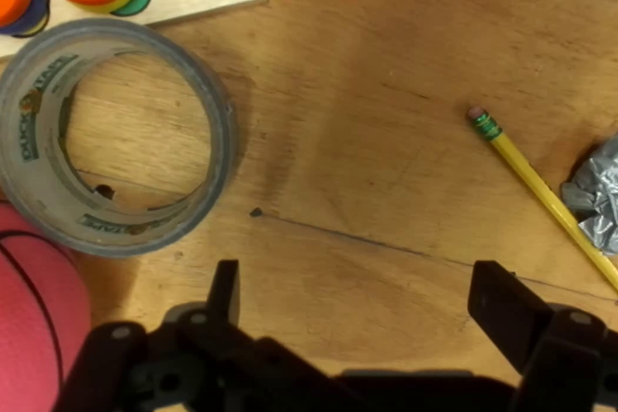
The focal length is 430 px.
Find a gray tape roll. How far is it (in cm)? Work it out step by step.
Location: (16, 136)
Edge pixels: (45, 234), (172, 42)
Span in the image = √((172 - 45)² + (234 - 42)²) = 230 px
Actual span ≈ 8.9 cm
Depth = focal length × actual span / span in the image = 430 × 8.9 / 230 = 16.6 cm
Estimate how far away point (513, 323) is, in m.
0.13
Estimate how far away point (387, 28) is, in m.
0.20
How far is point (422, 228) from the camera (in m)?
0.23
